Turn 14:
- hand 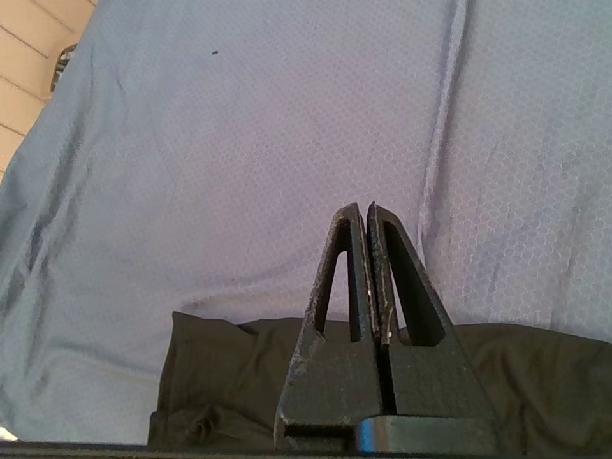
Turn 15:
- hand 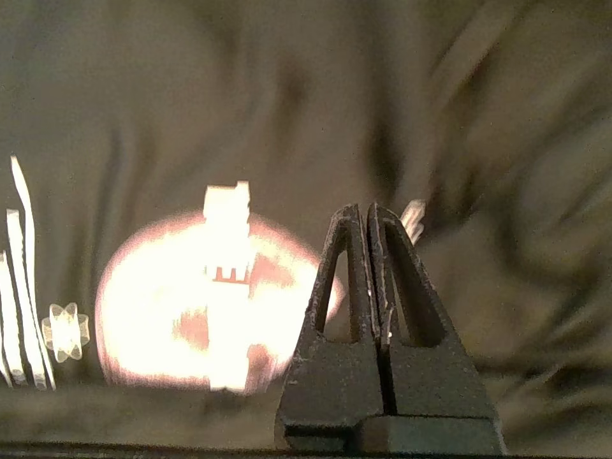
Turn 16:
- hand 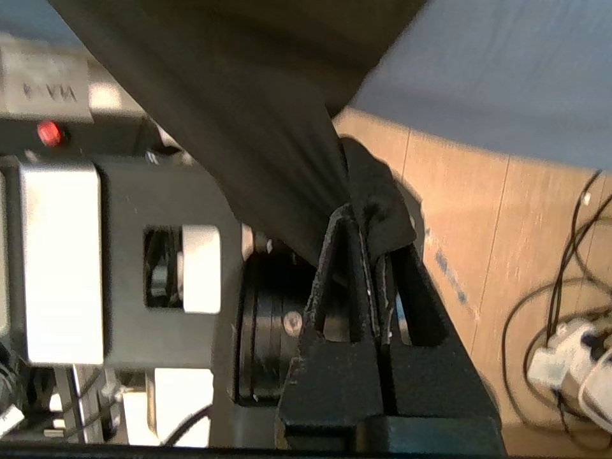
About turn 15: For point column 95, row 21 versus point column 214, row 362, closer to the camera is point column 95, row 21.
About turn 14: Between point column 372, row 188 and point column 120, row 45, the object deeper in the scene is point column 120, row 45.
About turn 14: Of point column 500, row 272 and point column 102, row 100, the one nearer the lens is point column 500, row 272.
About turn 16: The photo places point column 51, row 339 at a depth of 0.294 meters.
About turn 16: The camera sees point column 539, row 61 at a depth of 0.260 meters.
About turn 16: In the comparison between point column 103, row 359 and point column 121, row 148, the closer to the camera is point column 103, row 359.
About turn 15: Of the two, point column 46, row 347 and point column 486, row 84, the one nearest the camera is point column 486, row 84.
